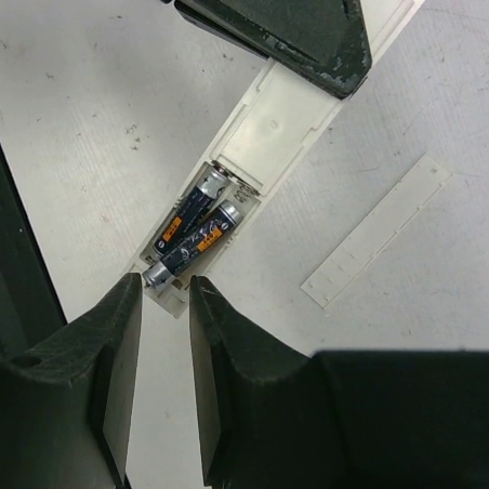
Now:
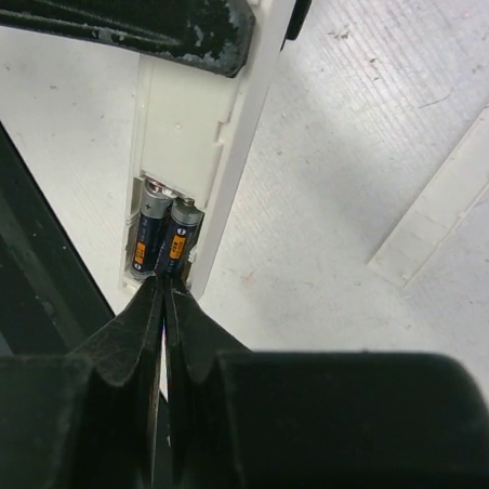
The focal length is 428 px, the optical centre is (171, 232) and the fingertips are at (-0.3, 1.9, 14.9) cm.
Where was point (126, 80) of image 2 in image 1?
[125, 90]
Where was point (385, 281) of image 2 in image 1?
[312, 301]
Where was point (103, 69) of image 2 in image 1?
[105, 75]
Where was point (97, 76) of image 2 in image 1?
[98, 79]
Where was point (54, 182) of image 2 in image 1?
[27, 165]
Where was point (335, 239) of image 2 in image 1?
[279, 262]
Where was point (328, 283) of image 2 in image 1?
[267, 298]
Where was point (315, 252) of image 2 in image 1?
[261, 270]
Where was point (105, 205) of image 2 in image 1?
[77, 197]
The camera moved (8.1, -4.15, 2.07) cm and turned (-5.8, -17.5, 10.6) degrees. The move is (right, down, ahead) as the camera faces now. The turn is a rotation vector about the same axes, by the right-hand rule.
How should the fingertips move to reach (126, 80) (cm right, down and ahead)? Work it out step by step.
In image 1: (125, 90)
Lens distortion: small
Corrected for the turn = (125, 90) rotated by (5.8, 17.5, -10.6) degrees = (226, 38)
Shift in x = 226 - 126 = 100 px
Pixels from centre = 226 - 171 = 55 px
Depth = (focal length * move right - pixels from centre * move ahead) / shift = (428 * 8.1 - 55 * 2.07) / 100 = (3466.8 - 113.85) / 100 = 3352.95 / 100 = 33.5 cm
Right of the camera = (x - centre x) * depth / focal length = (126 - 171) * 33.5 / 428 = -3.5 cm
Down from the camera = (y - centre y) * depth / focal length = (80 - 232) * 33.5 / 428 = -11.9 cm
Offset = (right, down, depth) - fingertips = (-3.5, -11.9, 33.5) - (-0.3, 1.9, 14.9) = (-3.2, -13.8, 18.6) cm
Between the fingers? no
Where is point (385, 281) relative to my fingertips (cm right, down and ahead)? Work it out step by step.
In image 1: (312, 301)
Lens distortion: small
Corrected for the turn = (312, 301) rotated by (5.8, 17.5, -10.6) degrees = (485, 220)
Shift in x = 485 - 385 = 100 px
Pixels from centre = 485 - 171 = 314 px
Depth = (focal length * move right - pixels from centre * move ahead) / shift = (428 * 8.1 - 314 * 2.07) / 100 = (3466.8 - 649.98) / 100 = 2816.82 / 100 = 28.2 cm
Right of the camera = (x - centre x) * depth / focal length = (385 - 171) * 28.2 / 428 = 14.1 cm
Down from the camera = (y - centre y) * depth / focal length = (281 - 232) * 28.2 / 428 = 3.2 cm
Offset = (right, down, depth) - fingertips = (14.1, 3.2, 28.2) - (-0.3, 1.9, 14.9) = (14.4, 1.3, 13.3) cm
Between the fingers? no
